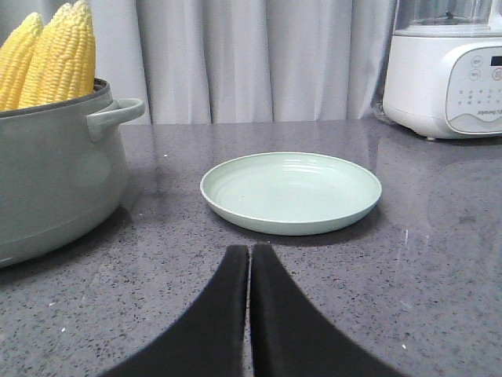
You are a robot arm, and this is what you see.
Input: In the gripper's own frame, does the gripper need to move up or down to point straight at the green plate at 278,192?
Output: down
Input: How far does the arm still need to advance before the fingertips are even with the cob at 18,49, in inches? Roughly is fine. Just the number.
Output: 14
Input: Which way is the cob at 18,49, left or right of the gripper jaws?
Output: left
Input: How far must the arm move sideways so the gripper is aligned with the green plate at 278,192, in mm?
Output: right 37
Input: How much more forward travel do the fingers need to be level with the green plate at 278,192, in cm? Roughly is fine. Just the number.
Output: 32
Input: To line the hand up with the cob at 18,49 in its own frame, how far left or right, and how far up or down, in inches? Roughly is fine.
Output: left 10, up 2
